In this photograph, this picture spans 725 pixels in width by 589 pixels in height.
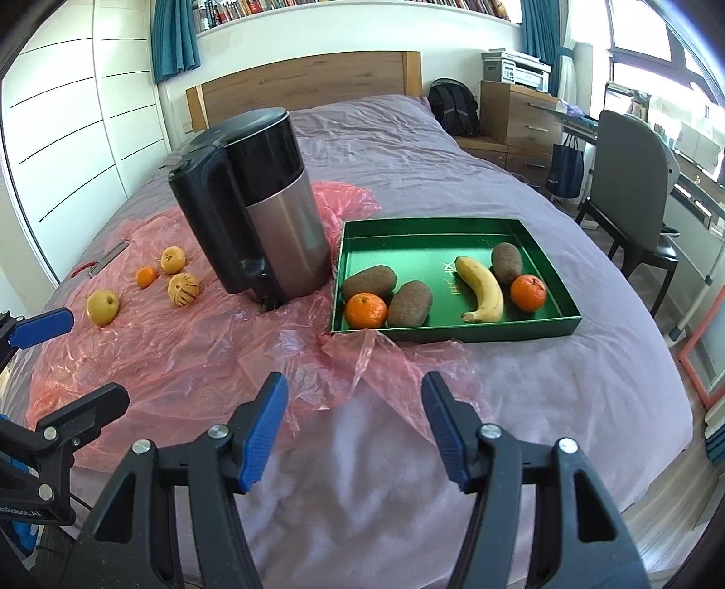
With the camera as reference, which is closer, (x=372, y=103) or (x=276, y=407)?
(x=276, y=407)

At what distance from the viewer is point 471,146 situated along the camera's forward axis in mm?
1329

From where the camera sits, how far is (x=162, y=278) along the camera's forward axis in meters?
0.409

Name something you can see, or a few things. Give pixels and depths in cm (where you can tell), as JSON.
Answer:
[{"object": "banana", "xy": [483, 286], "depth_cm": 29.6}, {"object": "purple bedspread", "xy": [567, 385], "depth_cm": 21.0}, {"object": "yellow apple", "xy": [103, 307]}, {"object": "green tray", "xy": [408, 231], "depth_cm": 42.3}, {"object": "yellow-orange fruit", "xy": [172, 259], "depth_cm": 42.1}, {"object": "chair", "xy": [630, 200]}]

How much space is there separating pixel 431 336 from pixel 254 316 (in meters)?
0.210

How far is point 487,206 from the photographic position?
0.480 meters

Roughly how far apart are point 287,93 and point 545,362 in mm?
1844

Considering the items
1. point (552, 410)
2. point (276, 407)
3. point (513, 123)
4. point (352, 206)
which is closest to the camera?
point (276, 407)

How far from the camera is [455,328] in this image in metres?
0.261

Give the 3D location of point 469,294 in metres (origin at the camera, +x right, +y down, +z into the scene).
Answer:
(0.145, -0.013, 0.327)

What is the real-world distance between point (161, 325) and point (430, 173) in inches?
26.49

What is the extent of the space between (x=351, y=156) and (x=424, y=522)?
88.6cm

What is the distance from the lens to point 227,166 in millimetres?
213

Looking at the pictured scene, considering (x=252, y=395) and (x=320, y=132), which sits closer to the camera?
(x=252, y=395)

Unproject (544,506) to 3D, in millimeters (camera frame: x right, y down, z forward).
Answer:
(56, 59, 50)

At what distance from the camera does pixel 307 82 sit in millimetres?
1287

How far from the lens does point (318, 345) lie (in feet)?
0.921

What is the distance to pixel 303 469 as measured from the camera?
201 mm
